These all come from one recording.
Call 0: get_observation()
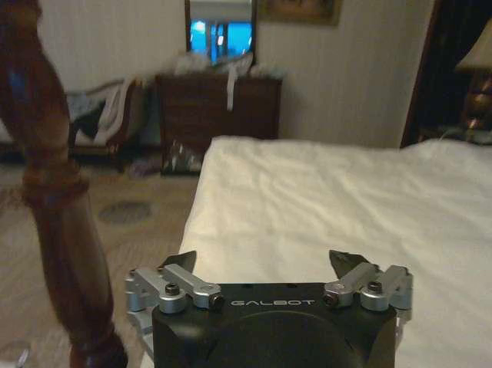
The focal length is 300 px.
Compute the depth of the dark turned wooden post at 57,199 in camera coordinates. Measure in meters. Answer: 0.44
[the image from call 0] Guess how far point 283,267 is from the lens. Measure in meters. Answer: 0.61
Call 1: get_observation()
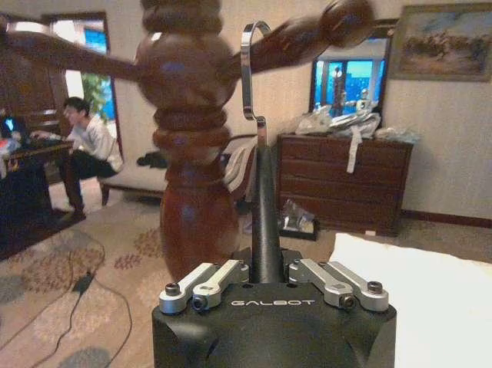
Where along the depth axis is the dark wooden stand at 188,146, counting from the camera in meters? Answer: 0.26
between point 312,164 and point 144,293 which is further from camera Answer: point 312,164
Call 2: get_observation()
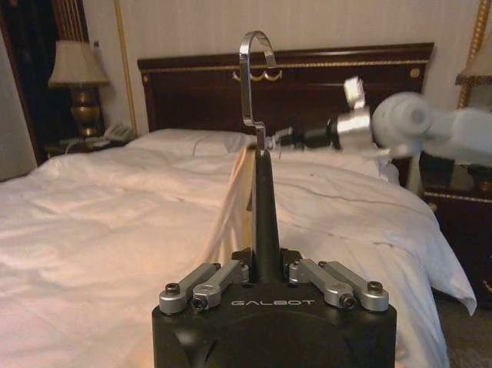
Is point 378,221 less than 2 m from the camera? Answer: yes
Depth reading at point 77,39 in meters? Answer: 2.58
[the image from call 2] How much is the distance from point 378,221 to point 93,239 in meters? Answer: 0.84
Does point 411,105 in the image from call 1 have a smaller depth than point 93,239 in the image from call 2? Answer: no
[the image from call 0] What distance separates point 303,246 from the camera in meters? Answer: 0.68
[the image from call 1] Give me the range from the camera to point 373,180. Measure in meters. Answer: 2.75
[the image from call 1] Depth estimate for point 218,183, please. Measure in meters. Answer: 0.30
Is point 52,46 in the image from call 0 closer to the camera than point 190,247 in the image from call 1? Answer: no
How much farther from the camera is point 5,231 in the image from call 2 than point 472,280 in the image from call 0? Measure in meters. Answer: 0.32
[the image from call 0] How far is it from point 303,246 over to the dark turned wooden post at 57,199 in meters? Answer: 0.48
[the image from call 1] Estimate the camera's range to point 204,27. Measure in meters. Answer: 0.24
